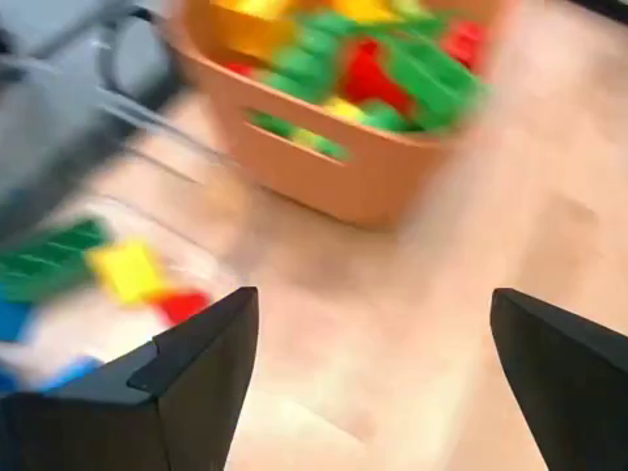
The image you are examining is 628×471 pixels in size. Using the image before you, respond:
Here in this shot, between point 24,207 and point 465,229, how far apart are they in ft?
0.99

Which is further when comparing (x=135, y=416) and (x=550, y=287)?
(x=550, y=287)

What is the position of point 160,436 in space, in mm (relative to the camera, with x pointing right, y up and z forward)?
(-22, -29, 61)

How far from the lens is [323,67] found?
0.28m

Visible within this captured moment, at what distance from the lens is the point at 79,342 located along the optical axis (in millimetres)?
252

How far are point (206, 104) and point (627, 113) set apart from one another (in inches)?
15.66

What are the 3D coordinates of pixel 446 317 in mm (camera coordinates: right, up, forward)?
(90, -55, 282)

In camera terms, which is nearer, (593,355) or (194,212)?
(593,355)

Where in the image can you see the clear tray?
[87, 274]

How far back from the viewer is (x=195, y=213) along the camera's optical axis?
303mm

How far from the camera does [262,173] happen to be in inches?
11.46

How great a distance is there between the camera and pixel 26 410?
39 millimetres

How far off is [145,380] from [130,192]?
0.890 ft

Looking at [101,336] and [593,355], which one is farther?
[101,336]

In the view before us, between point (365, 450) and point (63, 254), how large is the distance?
0.693 ft

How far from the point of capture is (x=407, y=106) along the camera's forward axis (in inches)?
10.77

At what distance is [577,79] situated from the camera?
40.9 cm

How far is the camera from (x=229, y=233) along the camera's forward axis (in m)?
0.30
